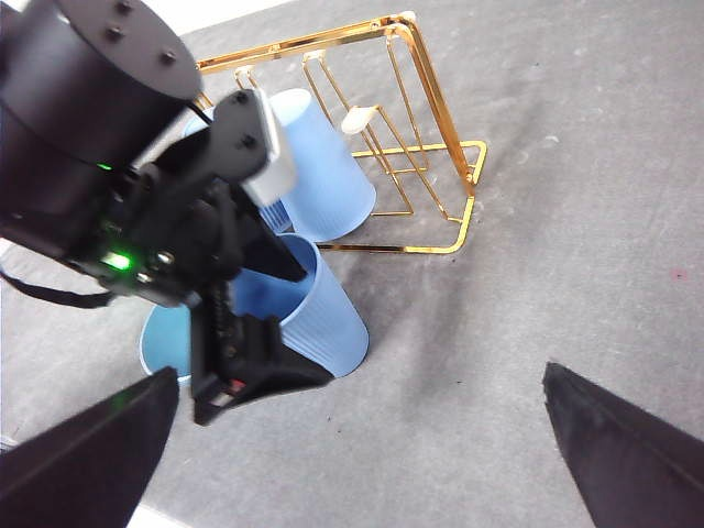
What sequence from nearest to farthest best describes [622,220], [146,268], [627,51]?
[146,268] < [622,220] < [627,51]

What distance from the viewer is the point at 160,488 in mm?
414

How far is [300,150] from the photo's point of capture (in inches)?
14.81

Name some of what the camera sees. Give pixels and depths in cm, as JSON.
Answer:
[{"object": "cup", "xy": [320, 319], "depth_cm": 33.4}, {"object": "cupboard", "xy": [440, 122], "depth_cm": 37.8}]

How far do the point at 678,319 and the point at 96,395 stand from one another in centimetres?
52.3

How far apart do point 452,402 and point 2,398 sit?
54.6 centimetres

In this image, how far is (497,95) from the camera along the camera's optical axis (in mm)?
500

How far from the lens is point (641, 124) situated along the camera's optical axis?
40.4 cm

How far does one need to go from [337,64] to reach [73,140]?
0.554m

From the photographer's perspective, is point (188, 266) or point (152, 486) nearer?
point (188, 266)

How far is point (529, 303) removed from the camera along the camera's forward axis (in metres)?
0.362

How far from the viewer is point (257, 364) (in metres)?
0.232

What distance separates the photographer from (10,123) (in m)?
0.168

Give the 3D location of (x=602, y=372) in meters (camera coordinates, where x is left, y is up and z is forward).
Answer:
(-0.152, -0.069, 0.314)

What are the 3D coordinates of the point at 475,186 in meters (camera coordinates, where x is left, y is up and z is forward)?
(-0.103, 0.069, 0.447)

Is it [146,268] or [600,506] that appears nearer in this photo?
[600,506]

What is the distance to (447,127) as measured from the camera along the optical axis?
38.3 cm

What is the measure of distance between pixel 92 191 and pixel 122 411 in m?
0.125
